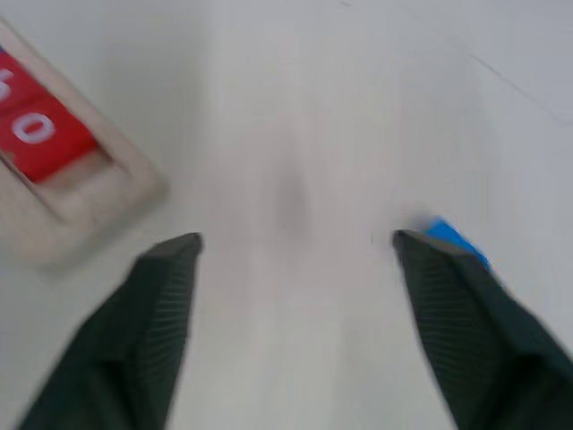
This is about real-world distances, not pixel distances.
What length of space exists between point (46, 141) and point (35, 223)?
37mm

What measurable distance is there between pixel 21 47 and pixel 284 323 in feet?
0.641

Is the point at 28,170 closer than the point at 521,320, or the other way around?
the point at 521,320

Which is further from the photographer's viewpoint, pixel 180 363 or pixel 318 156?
pixel 318 156

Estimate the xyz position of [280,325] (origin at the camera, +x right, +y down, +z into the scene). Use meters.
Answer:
(0.000, 0.052, 0.164)

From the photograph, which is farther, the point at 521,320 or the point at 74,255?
the point at 74,255

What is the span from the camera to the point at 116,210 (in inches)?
6.46

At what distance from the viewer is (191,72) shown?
0.212 metres

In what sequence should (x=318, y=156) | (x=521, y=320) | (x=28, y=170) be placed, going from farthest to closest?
(x=318, y=156) > (x=28, y=170) > (x=521, y=320)

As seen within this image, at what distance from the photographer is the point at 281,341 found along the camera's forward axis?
0.161 meters

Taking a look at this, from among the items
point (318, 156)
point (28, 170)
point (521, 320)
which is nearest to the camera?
point (521, 320)

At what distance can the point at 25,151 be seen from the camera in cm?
15.5

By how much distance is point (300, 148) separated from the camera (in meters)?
0.210

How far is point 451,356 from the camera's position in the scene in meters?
0.072

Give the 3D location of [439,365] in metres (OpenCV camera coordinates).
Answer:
(0.034, 0.033, 0.076)

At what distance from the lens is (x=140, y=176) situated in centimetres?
17.2

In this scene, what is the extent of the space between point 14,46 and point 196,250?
0.175 m

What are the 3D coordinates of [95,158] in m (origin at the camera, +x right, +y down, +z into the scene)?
(-0.090, -0.026, 0.171)

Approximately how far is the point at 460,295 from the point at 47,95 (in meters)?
0.190

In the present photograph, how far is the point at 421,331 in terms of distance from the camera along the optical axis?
0.085 m

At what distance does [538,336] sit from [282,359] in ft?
0.376

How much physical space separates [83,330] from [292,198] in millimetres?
142

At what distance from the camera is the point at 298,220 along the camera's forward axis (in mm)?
190
